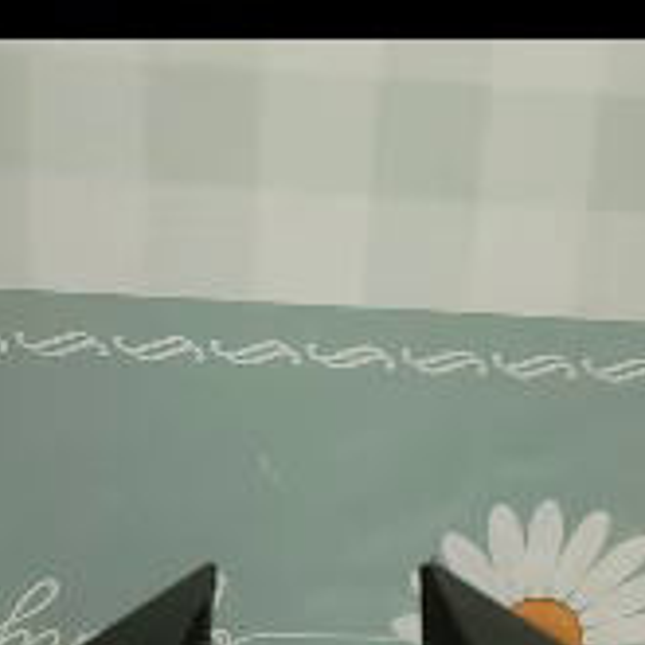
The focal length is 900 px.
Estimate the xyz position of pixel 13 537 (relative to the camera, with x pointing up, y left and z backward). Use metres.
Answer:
(-0.083, 0.119, -0.337)

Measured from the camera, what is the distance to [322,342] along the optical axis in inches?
13.35

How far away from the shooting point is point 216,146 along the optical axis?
0.33m

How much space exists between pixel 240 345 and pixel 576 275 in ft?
0.43

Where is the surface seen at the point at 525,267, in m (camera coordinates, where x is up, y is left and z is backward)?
(0.020, -0.076, -0.342)

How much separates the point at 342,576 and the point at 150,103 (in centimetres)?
19.3

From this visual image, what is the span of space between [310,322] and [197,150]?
7.4 cm

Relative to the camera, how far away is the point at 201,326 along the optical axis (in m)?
0.33

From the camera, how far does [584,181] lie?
340 mm

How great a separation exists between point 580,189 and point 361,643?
0.20m

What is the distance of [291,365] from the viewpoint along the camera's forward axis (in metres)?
0.34

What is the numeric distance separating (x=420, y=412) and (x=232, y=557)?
9.3cm

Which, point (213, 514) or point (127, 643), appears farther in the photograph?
point (213, 514)

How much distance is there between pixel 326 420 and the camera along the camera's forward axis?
343 millimetres

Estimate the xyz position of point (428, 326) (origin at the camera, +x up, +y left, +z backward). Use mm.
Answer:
(-2, -40, -342)

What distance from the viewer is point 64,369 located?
33.1 centimetres

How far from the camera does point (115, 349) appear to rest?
33.2 centimetres

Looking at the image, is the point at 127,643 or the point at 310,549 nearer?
the point at 127,643

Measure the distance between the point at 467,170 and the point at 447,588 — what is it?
196 mm

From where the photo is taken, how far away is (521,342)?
0.35m

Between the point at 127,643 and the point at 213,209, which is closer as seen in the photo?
the point at 127,643
